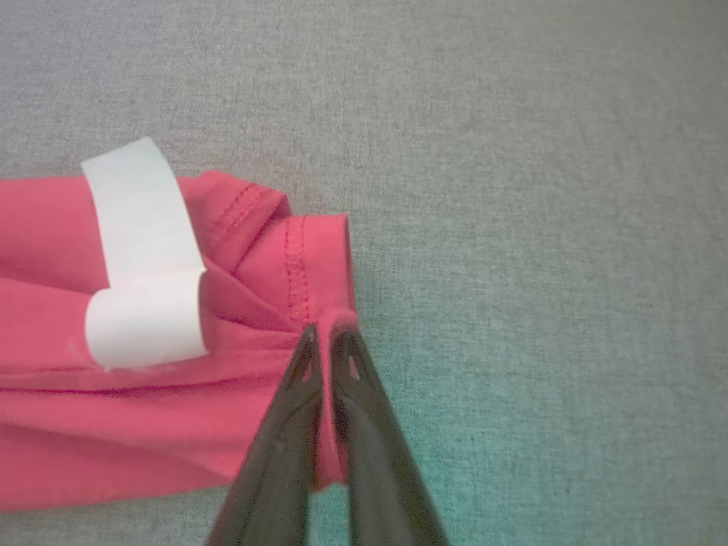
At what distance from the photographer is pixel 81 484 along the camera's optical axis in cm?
9.8

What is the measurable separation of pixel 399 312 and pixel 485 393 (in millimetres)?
41

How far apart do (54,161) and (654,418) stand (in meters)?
0.254

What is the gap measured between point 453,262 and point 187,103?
0.133 metres

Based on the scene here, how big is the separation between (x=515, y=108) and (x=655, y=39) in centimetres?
10.1

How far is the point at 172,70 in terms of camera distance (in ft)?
0.558

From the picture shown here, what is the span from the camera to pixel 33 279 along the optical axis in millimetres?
94

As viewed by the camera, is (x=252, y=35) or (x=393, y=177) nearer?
(x=393, y=177)

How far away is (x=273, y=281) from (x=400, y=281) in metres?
0.054

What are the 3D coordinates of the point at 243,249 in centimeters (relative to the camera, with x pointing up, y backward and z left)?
(0.7, -10.6, 3.5)

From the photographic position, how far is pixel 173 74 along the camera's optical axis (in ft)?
0.555

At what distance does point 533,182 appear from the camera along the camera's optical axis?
0.537ft

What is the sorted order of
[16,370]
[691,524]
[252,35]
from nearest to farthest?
[16,370]
[691,524]
[252,35]

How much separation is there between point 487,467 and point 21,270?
0.510 feet

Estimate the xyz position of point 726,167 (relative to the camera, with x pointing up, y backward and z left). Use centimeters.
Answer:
(4.7, -17.9, -16.0)

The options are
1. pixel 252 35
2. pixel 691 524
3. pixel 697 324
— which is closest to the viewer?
pixel 691 524

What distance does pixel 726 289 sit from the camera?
0.156 metres

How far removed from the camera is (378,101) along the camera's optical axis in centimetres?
17.2

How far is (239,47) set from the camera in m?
0.179

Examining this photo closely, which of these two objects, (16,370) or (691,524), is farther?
(691,524)

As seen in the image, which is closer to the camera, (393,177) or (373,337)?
(373,337)

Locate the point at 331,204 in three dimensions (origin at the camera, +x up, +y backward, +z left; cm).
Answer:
(2.7, -15.1, 1.3)

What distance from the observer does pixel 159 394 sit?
95 mm
